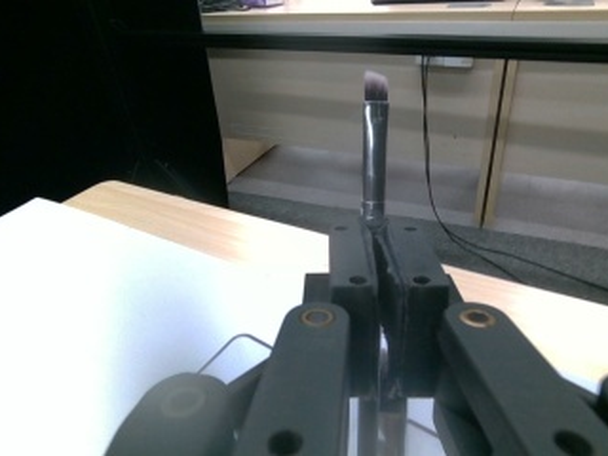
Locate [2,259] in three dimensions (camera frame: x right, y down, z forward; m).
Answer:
(-0.330, 0.035, 0.477)

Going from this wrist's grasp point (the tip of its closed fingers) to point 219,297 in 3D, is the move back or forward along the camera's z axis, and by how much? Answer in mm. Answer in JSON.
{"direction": "forward", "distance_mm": 272}

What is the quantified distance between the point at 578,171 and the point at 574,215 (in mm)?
277

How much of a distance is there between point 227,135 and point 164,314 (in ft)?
5.134

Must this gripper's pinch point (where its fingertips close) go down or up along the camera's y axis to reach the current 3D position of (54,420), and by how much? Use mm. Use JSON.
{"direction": "down", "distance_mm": 127}

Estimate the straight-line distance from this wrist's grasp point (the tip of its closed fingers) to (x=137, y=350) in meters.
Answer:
0.291

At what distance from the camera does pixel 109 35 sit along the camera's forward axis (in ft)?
4.121

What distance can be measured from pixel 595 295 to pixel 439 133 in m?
0.700

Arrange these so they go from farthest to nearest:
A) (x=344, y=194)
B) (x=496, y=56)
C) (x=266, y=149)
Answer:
(x=266, y=149) → (x=344, y=194) → (x=496, y=56)

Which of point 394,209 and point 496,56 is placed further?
point 394,209

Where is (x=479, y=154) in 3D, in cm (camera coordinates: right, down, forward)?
(58.8, -24.5, 133.4)

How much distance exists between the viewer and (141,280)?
0.416 metres

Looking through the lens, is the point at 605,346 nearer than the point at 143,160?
Yes

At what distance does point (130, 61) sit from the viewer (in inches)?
52.10

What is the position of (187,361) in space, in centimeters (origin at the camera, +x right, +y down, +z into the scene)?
(-9.0, 10.4, 32.8)

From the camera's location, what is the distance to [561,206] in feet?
4.816

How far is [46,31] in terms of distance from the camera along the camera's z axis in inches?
44.38

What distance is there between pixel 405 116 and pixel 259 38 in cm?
57.2

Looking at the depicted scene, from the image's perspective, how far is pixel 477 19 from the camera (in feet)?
3.457

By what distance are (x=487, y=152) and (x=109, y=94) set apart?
3.981 ft

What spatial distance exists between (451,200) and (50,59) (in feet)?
4.449

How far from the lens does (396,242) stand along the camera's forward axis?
9.3 centimetres

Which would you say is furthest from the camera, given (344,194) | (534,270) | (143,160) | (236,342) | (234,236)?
(344,194)

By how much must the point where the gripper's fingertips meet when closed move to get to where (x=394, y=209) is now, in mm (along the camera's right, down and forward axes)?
(356, -83, 1564)

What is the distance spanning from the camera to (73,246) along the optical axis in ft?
1.578

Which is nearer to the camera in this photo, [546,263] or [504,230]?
[546,263]

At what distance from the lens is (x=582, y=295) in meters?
1.196
